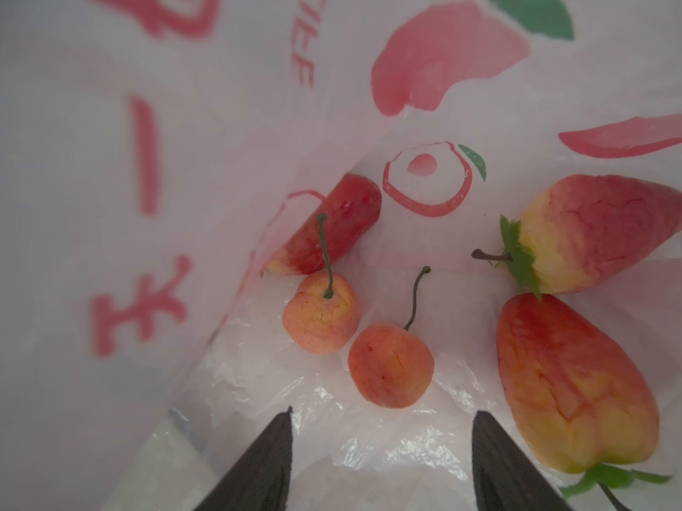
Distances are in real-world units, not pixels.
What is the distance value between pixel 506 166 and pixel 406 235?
0.235ft

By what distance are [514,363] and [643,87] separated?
180 millimetres

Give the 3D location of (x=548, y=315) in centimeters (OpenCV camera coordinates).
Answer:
(9.6, 2.6, 12.3)

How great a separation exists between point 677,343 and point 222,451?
0.822 ft

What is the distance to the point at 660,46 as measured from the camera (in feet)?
0.522

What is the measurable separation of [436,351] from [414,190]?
0.093m

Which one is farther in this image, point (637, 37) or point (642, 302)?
point (637, 37)

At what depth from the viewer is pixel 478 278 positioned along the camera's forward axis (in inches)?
6.21

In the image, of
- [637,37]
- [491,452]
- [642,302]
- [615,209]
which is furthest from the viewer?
[637,37]

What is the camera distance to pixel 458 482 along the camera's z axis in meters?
0.139

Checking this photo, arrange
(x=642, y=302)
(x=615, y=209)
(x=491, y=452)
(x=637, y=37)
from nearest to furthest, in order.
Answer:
(x=491, y=452) < (x=615, y=209) < (x=642, y=302) < (x=637, y=37)

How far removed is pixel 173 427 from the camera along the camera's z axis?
18.0cm

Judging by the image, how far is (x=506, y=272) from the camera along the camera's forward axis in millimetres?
154

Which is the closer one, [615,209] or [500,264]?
[615,209]

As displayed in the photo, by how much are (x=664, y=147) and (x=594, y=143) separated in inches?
1.47

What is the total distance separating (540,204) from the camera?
11.9cm

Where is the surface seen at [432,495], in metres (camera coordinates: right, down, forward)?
(0.048, 0.117, 0.141)

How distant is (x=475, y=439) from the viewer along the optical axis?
82mm

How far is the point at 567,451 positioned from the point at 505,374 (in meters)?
0.033

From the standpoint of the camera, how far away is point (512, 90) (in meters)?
0.176

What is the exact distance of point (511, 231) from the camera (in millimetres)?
132

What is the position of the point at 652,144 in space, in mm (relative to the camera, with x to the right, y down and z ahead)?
(183, -62, 152)

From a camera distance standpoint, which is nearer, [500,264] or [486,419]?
[486,419]
